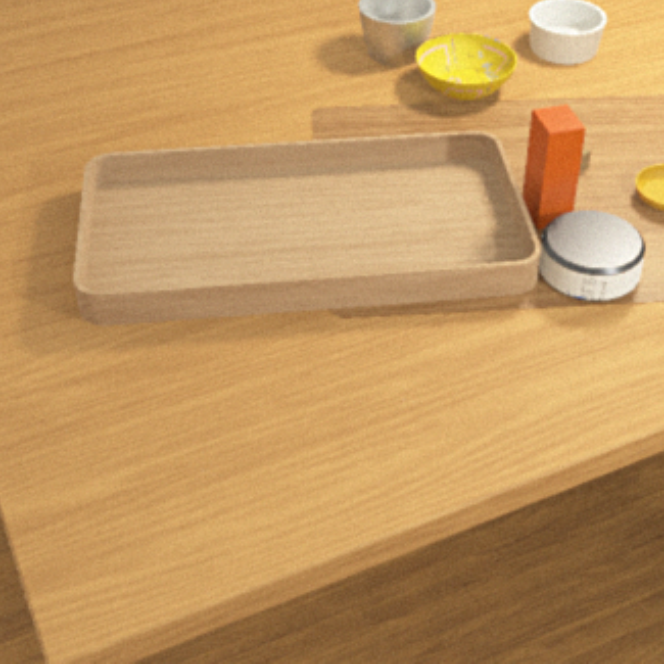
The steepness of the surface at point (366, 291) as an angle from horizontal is 90°.
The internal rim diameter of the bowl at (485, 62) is 10.0 cm.
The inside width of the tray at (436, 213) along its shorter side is 18.8 cm.
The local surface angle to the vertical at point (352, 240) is 90°.
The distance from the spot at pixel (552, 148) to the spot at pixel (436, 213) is 12.4 cm.
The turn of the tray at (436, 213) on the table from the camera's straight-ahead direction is 85°.
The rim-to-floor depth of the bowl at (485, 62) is 3.1 cm.
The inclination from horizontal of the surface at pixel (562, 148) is 90°.
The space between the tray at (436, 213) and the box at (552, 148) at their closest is 0.9 cm.
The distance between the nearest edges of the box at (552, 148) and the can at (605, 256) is 2.1 cm.
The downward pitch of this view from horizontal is 43°.
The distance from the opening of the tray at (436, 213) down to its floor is 2.8 cm.
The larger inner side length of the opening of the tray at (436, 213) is 36.7 cm.
